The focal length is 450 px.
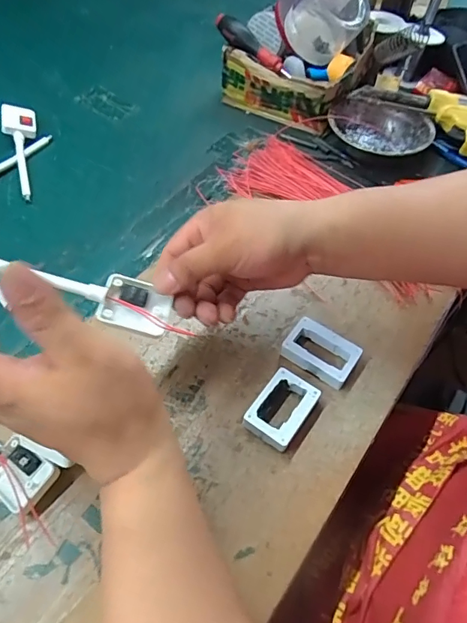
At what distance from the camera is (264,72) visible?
1.866 feet

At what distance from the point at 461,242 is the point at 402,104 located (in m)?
0.306

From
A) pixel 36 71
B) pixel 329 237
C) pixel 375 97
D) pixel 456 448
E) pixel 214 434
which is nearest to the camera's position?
pixel 329 237

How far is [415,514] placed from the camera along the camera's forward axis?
388 mm

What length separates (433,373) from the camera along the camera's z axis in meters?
0.757

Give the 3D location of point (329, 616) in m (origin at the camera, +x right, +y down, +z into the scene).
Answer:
(0.080, 0.252, 0.375)

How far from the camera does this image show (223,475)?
0.340m

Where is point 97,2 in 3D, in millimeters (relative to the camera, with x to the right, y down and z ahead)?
(-237, -539, 797)

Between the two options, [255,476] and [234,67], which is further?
[234,67]

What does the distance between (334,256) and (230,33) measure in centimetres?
41.0

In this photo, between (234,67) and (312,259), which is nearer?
(312,259)

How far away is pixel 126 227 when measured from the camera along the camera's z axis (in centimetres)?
49.7

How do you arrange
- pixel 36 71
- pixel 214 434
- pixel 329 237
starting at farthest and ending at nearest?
pixel 36 71 > pixel 214 434 > pixel 329 237

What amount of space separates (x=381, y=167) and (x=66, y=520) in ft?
1.650

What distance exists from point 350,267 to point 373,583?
259mm

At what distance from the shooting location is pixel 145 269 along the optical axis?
1.507 ft

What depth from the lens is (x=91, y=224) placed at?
19.41 inches

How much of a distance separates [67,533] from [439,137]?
0.583 meters

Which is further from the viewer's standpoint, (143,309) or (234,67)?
(234,67)

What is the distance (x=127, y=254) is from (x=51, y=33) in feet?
1.558

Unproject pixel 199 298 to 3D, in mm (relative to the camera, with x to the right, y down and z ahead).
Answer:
(-25, -9, 353)

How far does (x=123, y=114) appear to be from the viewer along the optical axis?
1.996 feet

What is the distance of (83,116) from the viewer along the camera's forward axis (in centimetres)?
60.1
